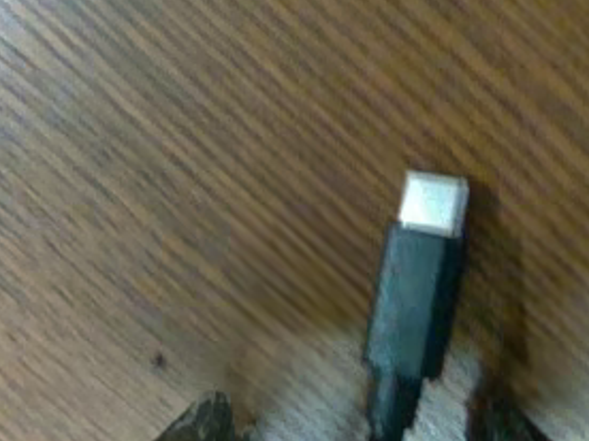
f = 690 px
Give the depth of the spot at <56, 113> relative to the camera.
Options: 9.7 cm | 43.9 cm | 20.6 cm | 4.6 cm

9.7 cm

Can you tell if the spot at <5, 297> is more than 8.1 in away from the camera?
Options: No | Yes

No

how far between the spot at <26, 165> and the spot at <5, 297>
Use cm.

2.0 cm

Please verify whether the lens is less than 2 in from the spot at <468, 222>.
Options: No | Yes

No

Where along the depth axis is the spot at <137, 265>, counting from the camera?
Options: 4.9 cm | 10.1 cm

10.1 cm

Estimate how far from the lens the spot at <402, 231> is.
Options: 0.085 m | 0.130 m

0.085 m

